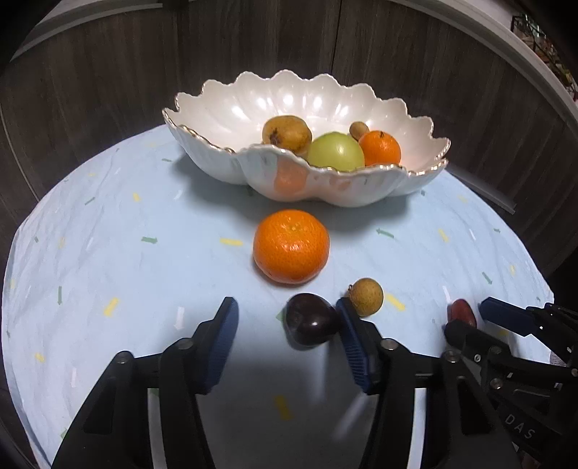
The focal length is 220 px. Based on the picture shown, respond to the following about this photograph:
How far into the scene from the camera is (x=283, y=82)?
0.871 ft

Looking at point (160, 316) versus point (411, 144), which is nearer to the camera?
point (160, 316)

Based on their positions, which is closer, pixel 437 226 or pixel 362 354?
pixel 362 354

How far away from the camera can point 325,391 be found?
98 millimetres

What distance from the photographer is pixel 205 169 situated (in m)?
0.143

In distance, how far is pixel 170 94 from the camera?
41.1cm

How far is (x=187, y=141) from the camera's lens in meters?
0.119

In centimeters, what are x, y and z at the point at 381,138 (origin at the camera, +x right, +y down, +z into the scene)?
(9.3, -10.4, 18.5)

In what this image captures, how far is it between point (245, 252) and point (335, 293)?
6.5 centimetres

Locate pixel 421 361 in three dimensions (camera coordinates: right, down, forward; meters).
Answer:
(0.053, 0.046, 0.066)

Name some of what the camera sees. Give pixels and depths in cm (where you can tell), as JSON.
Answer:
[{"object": "dark purple plum", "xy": [311, 319], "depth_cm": 10.1}, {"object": "pale blue cloth", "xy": [108, 253], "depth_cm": 13.5}, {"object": "tan longan", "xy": [366, 297], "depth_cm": 11.4}, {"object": "pale ledge", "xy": [524, 54]}, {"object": "orange mandarin", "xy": [291, 246], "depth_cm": 11.6}, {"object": "bowl", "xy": [231, 108], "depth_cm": 24.2}]

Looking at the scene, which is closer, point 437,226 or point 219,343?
point 219,343

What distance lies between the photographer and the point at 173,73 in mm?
381

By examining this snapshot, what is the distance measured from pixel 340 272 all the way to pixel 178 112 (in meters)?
0.199

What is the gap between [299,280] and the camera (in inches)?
4.87

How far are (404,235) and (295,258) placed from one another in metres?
0.109

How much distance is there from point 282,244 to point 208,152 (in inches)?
2.80

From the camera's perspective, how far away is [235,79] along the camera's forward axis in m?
0.394
